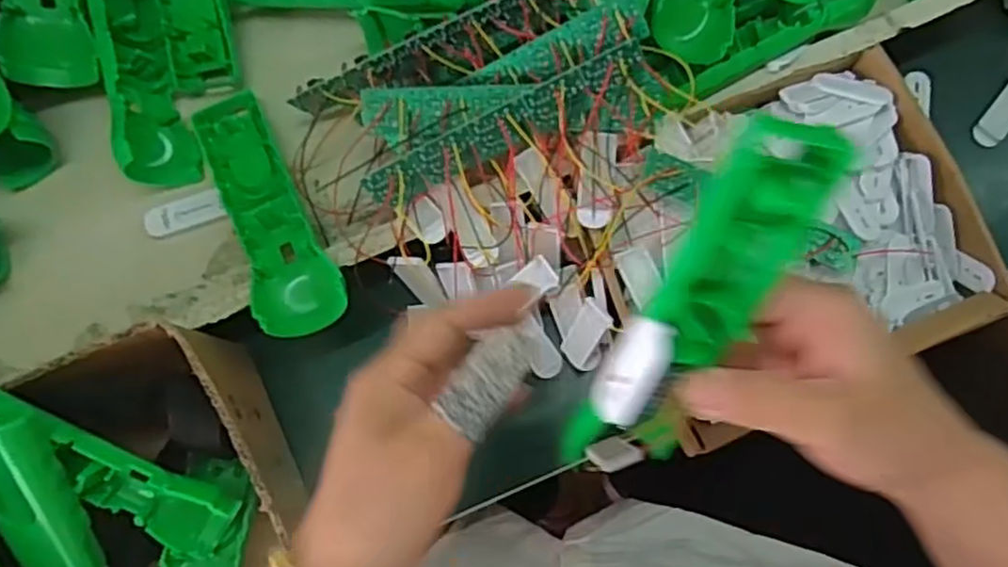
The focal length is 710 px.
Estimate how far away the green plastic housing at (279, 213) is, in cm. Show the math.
Edges: (205, 107), (314, 334)
Actual span ≈ 15.4 cm
Apparent span = √((314 - 205)² + (334 - 107)²) = 252 px
Depth = focal length · actual span / apparent span = 710 · 15.4 / 252 = 43.4 cm
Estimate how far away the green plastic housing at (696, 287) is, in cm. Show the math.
Edges: (771, 116), (572, 460)
Actual span ≈ 14.6 cm
Apparent span = √((771 - 572)² + (460 - 116)²) = 397 px
Depth = focal length · actual span / apparent span = 710 · 14.6 / 397 = 26.1 cm
